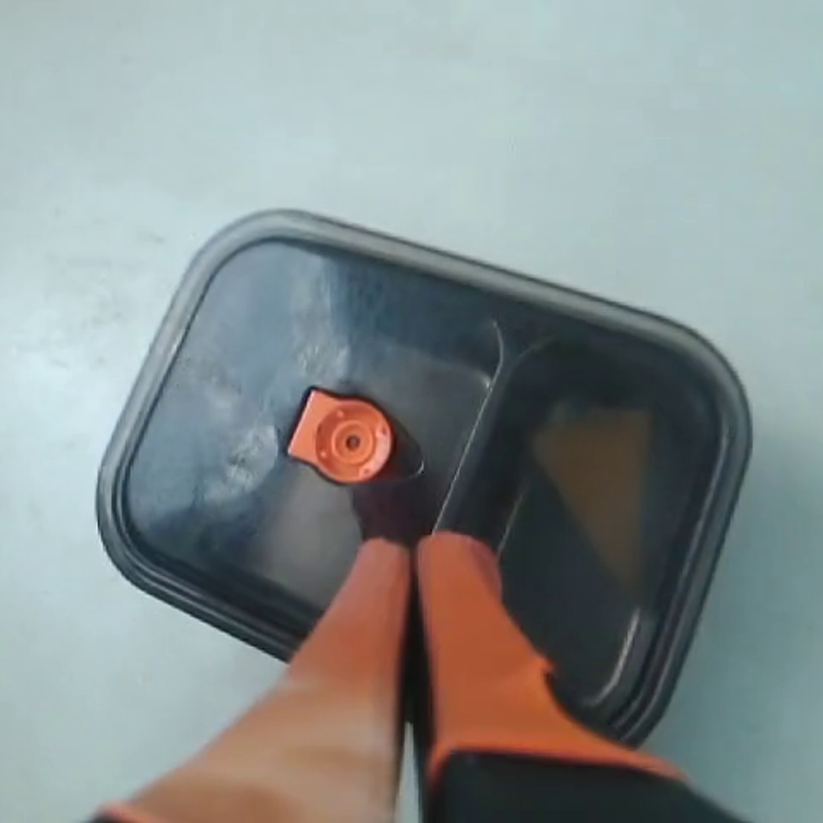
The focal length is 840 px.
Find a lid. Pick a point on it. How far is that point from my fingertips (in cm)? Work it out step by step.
Where the fingertips would meet: pixel (416, 599), depth ≈ 12.0 cm
Lid: pixel (237, 414), depth ≈ 38.1 cm
Ahead = object depth − fingertip depth = 38.1 − 12.0 = 26.1 cm
Right of the fingertips ≈ -8.2 cm
Down from the fingertips ≈ -1.4 cm
Total distance = √(ahead² + right² + down²) = √(26.1² + (-8.2)² + (-1.4)²) = 27.4 cm
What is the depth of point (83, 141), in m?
0.484
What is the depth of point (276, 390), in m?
0.387
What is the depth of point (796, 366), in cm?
35.2
